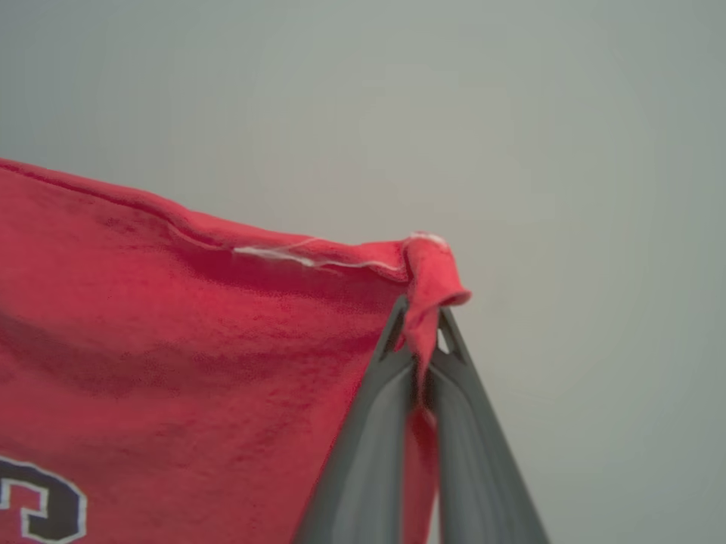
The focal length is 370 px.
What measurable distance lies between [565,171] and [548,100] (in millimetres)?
57

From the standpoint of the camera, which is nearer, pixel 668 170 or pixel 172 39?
pixel 668 170

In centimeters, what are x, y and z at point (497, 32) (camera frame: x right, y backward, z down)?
(10.3, -27.3, -18.5)

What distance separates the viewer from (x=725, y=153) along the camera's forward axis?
0.250 m

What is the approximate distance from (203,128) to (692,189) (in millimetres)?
405

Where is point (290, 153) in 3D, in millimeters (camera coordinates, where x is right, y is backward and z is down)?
(-62, -324, -100)

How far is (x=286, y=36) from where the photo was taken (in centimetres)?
30.8

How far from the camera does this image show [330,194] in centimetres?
32.3

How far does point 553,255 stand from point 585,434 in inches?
6.42

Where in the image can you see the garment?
(153, 332)

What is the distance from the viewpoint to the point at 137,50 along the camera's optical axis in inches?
13.11

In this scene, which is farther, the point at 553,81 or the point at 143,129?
the point at 143,129

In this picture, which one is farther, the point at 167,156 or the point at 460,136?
the point at 167,156

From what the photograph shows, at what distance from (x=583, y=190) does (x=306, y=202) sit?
0.752 ft

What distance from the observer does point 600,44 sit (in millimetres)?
258

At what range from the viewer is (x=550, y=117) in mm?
271

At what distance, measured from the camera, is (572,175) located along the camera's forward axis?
0.905ft

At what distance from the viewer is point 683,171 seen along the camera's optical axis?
258 mm
